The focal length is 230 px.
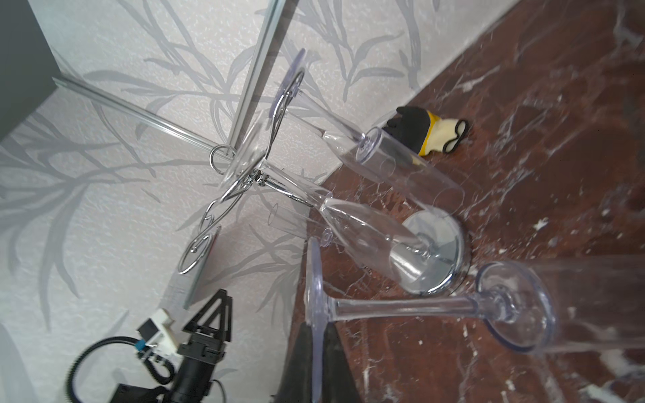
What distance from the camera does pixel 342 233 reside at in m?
0.221

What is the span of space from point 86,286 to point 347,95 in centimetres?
88.1

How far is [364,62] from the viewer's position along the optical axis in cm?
58.3

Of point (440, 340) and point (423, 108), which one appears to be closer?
point (440, 340)

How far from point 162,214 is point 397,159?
794mm

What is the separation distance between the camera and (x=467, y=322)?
1.014 ft

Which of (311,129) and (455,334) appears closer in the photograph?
(455,334)

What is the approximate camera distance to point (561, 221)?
0.854 feet

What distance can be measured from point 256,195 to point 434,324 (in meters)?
0.770

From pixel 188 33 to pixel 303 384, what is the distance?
76.8cm

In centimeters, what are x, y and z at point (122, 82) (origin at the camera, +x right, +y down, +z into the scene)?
(-62.5, -37.0, 73.8)

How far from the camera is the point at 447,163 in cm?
42.7

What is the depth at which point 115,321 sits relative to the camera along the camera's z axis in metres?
0.617

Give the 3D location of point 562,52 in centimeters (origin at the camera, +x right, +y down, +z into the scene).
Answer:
(35.0, -19.9, 31.9)

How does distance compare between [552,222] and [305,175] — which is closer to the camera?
[552,222]

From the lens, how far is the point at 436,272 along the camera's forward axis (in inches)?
13.99

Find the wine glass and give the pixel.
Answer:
[401, 309]

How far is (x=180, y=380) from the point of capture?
1.166ft
